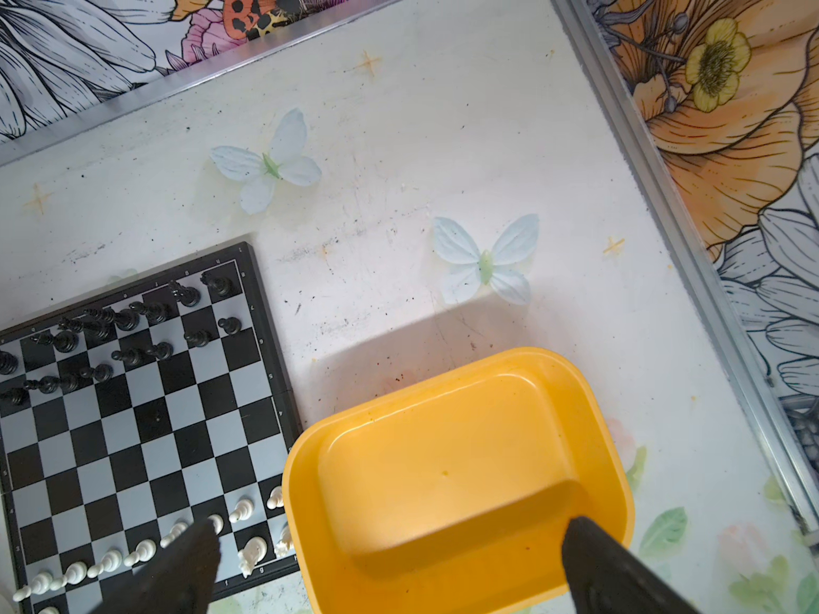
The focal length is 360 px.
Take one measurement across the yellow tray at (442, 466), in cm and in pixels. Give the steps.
Actual size ≈ 24.6 cm
Edge pixels: (297, 559), (613, 443)
Size in the image = sqrt((613 - 297)^2 + (559 - 443)^2) = 337 px
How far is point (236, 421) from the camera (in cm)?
32.6
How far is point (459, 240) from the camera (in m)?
0.353
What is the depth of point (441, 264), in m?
0.351
